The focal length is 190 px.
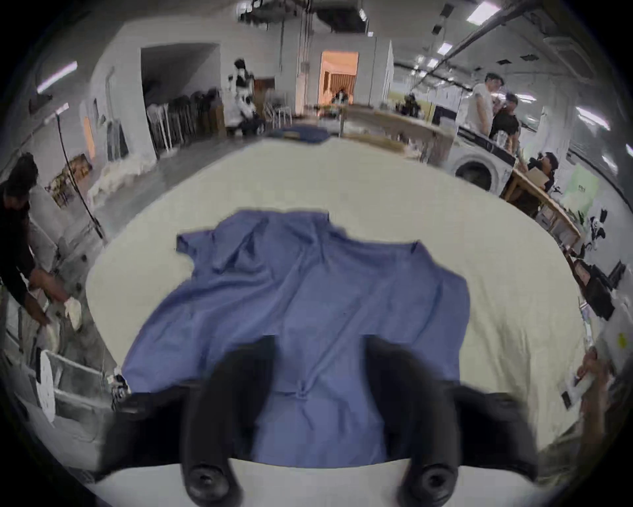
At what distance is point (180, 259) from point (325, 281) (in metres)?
0.242

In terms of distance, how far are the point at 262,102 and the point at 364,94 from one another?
3163 mm

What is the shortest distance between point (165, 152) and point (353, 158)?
151.65 inches

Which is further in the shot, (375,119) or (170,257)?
(375,119)

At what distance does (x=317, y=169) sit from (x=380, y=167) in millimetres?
249

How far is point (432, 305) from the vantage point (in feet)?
0.801

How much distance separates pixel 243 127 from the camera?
102.90 inches

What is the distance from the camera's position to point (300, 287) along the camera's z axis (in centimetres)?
24.9

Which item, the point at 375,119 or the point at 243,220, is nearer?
the point at 243,220

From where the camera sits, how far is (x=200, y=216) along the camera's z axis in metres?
0.337

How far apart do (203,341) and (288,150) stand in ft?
2.189

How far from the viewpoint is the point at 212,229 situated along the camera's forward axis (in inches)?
12.25

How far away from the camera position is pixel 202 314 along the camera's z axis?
0.200m

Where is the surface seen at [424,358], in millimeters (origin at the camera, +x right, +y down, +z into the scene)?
(140, 135, 194)

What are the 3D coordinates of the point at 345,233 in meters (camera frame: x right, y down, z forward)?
(0.051, -0.037, 0.329)

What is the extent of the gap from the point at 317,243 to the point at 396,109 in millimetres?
2728

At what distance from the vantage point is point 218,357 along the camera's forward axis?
0.174 metres

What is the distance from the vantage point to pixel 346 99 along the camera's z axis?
8.277 feet

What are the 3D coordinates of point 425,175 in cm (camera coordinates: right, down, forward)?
(44.2, -32.2, 64.2)

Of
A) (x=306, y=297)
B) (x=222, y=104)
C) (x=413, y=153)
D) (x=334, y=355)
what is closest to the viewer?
(x=334, y=355)

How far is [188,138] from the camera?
10.333ft

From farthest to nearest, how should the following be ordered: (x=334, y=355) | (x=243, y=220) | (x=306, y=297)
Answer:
(x=243, y=220) > (x=306, y=297) > (x=334, y=355)

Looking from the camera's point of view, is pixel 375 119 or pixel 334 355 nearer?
pixel 334 355
